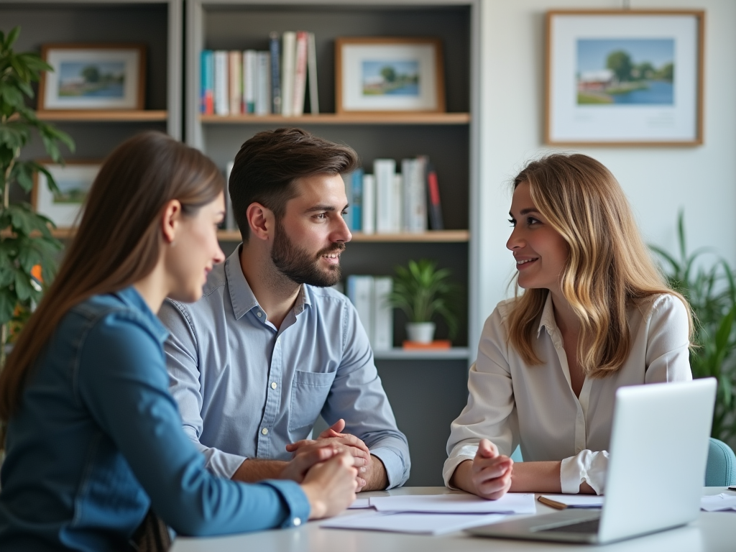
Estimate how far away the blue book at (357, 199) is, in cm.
322.9
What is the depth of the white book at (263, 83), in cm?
321.3
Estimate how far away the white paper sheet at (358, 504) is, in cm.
136.4
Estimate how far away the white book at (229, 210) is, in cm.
320.3
